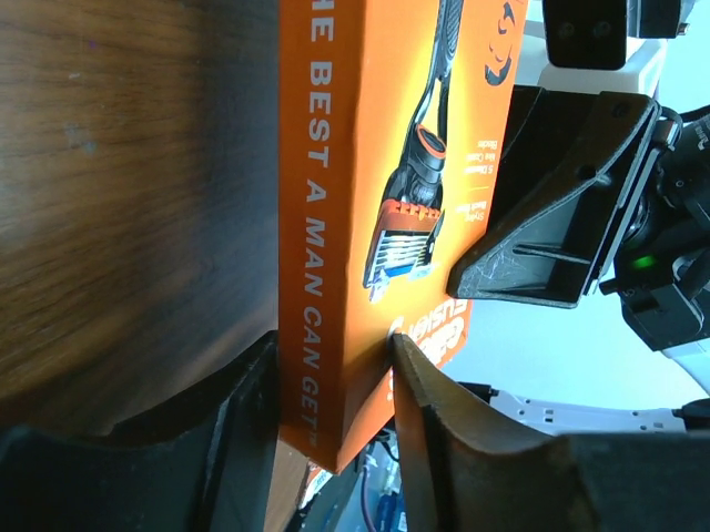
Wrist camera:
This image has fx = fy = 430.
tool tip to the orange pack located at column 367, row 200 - 61mm
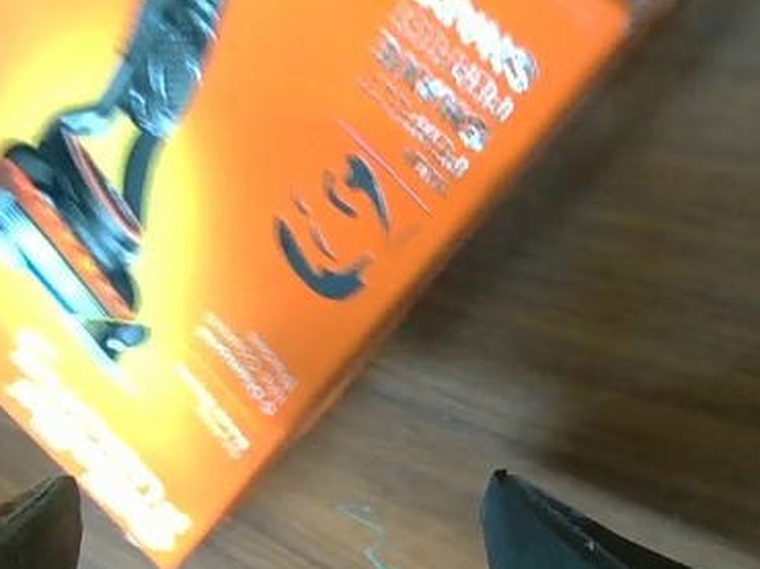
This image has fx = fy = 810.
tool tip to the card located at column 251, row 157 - 60mm
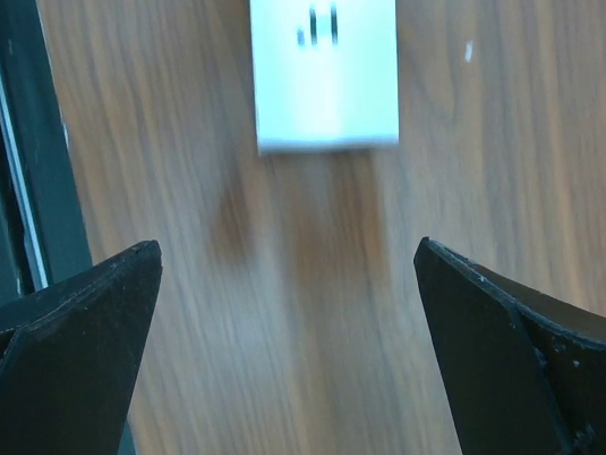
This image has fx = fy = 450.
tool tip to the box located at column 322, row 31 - 86mm
